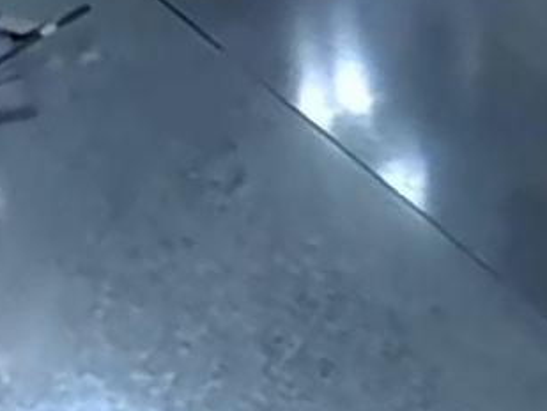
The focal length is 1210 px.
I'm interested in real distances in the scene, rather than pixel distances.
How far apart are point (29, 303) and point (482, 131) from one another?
1.298 m

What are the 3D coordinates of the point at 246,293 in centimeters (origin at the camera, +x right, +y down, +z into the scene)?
(-2.5, 8.2, 113.4)

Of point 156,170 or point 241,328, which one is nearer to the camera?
point 241,328

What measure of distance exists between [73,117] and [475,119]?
40.22 inches

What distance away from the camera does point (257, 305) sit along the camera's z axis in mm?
1116

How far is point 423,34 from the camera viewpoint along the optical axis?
214.8 cm

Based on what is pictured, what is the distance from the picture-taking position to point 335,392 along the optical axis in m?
1.008

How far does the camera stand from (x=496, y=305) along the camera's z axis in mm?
1089

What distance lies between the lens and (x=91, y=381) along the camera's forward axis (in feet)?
3.419

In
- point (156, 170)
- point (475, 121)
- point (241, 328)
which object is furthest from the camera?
point (475, 121)

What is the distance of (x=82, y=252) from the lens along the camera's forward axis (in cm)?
121.7

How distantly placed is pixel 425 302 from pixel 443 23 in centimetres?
109.6

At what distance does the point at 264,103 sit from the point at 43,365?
1.502 ft

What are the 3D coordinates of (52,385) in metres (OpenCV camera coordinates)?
(-0.188, 0.153, 1.045)

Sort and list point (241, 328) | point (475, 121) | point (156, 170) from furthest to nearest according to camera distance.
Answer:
point (475, 121)
point (156, 170)
point (241, 328)

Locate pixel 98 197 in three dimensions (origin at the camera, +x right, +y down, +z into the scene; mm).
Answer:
(-182, -7, 1295)

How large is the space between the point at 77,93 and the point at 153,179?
0.218 m

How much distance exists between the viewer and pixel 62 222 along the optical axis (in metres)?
1.260

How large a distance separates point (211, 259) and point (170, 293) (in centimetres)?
5.9

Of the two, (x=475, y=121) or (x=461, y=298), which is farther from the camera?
(x=475, y=121)

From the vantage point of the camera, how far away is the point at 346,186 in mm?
1267

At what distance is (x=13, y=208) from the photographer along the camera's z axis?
50.61 inches
